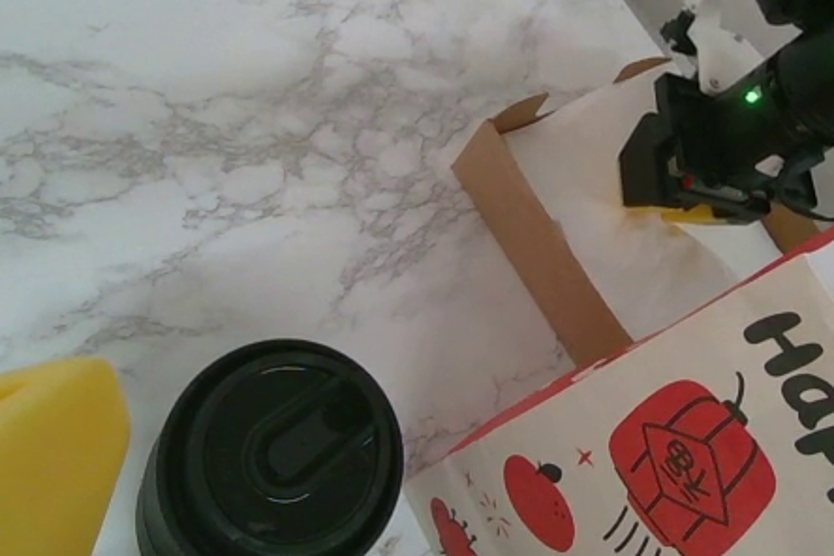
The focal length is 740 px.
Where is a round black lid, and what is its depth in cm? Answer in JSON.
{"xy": [278, 442], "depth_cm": 25.6}
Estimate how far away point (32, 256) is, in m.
0.346
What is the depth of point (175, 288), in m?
0.367
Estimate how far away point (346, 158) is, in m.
0.454
